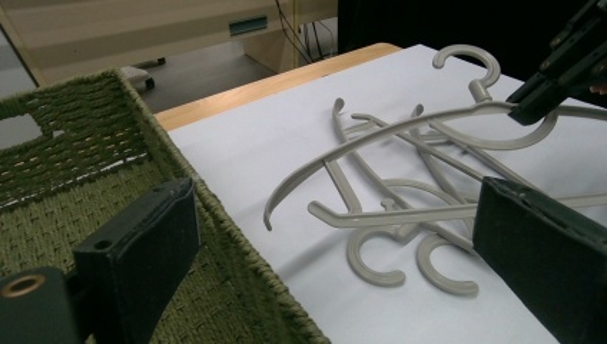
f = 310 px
<question>What depth would a depth sensor at the camera report for point [576, 238]? Roughly is fine.</question>
<answer>62 millimetres</answer>
<question>Would you say point [255, 321] or point [211, 22] is farther from the camera?</question>
<answer>point [211, 22]</answer>
<question>What is the distance between the camera and point [178, 248]? Roughly is fine.</question>
<answer>82 millimetres</answer>
<question>How far does the camera sit from point [491, 154]? Roughly is fine.</question>
<answer>408 millimetres</answer>
<question>Based on this photo, what's the distance between point [211, 22] and point [527, 152]? Roughly is fine.</question>
<answer>1386 millimetres</answer>
<question>How far is point [219, 105] from me, looking through this camera? Roughly is fine.</question>
<answer>523 millimetres</answer>
<question>Is distance camera to point [527, 152] smaller than 200 millimetres?</question>
<answer>no</answer>
<question>Any idea how far point [491, 154] is from point [219, 105]? Roughly is fine.</question>
<answer>416 millimetres</answer>
